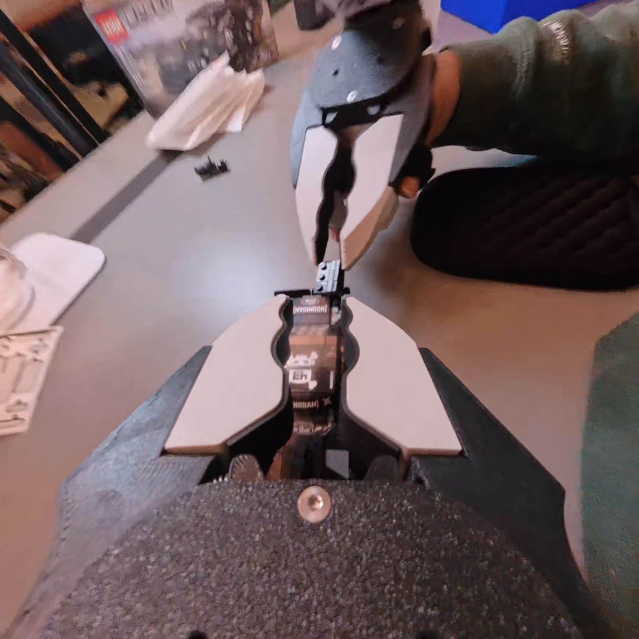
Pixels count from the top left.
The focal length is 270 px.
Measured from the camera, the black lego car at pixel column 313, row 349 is 18.8 cm away.
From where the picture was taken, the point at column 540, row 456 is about 17.1 cm away.
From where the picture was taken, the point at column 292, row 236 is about 29.9 cm away.
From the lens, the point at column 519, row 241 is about 22.1 cm away.
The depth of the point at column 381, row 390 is 7.8 cm.
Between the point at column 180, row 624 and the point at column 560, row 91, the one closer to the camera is the point at column 180, row 624.
